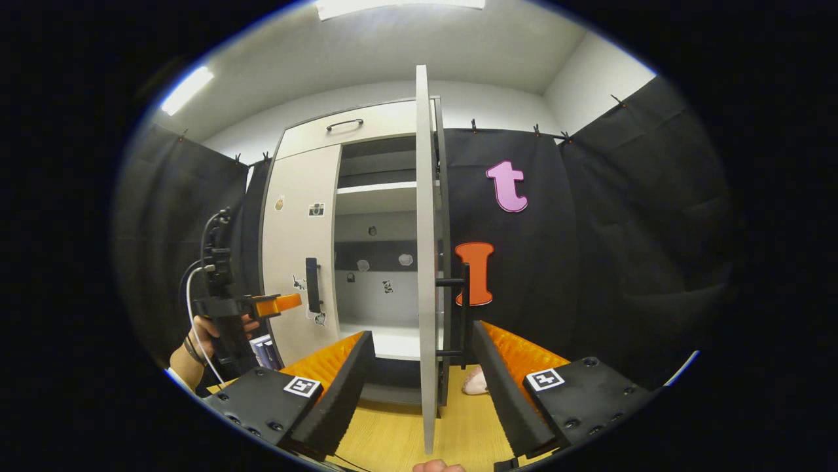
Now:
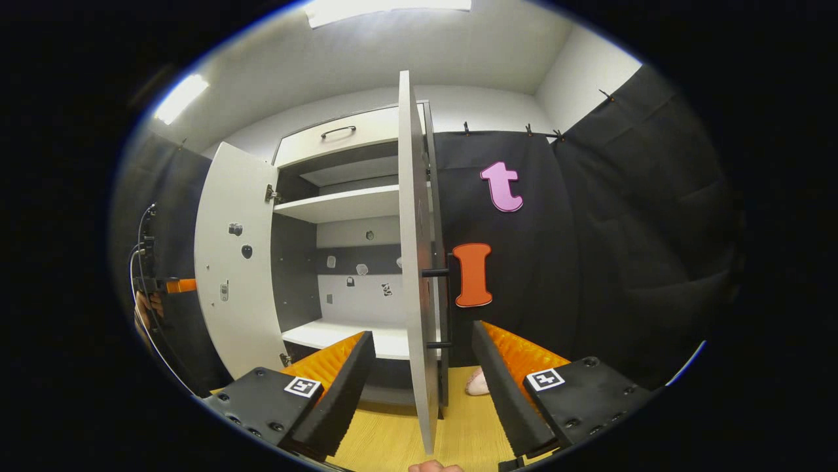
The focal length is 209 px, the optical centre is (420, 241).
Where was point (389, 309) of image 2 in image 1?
[389, 307]
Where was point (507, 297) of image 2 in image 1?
[507, 297]
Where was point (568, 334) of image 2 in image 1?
[565, 336]
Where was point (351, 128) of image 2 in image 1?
[358, 122]
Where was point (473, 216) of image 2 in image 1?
[477, 214]
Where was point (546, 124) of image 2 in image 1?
[554, 125]
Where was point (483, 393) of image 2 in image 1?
[480, 392]
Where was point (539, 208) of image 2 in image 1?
[543, 210]
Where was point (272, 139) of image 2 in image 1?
[275, 130]
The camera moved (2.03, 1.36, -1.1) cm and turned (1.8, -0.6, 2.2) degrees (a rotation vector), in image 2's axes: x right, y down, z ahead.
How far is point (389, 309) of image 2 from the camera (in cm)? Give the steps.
In image 1: (389, 307)
Lens distortion: too large to triangulate
Estimated depth ≈ 77.3 cm
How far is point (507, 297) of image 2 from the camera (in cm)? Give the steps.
In image 1: (507, 297)
Lens distortion: too large to triangulate
Estimated depth ≈ 83.2 cm
